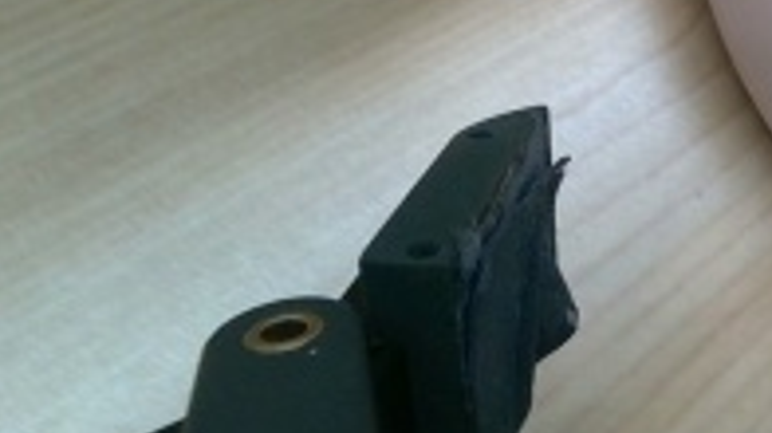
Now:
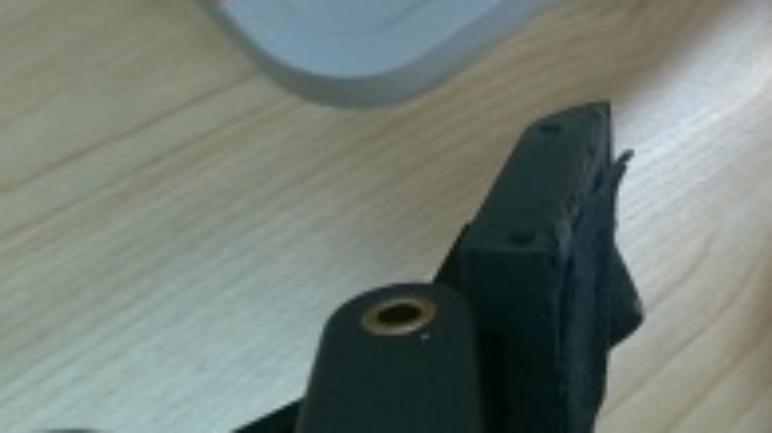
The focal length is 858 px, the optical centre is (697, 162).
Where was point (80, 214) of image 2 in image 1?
out of view
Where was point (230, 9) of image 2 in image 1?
out of view
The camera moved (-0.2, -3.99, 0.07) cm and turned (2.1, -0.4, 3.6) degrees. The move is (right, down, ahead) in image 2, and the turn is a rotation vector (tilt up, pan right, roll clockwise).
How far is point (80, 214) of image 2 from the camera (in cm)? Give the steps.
Same point in image 1: out of view, so can't triangulate
Depth by eye ≈ 14.8 cm
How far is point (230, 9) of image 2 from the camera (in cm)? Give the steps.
Same point in image 1: out of view, so can't triangulate
Depth by eye ≈ 15.9 cm
